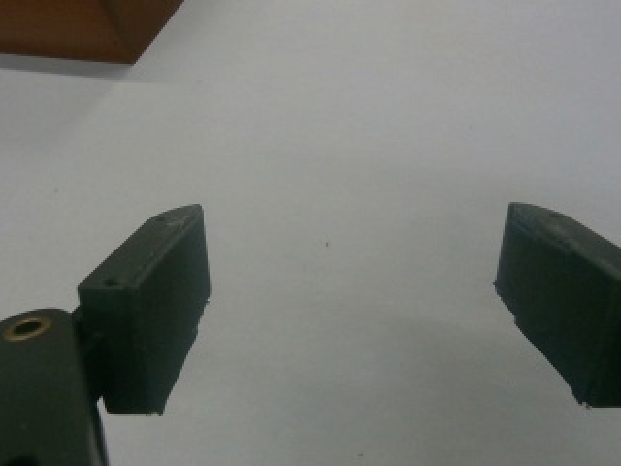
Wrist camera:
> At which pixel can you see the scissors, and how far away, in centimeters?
Scissors not visible.
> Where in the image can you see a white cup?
White cup not found.
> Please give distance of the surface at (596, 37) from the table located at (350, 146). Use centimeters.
12.7
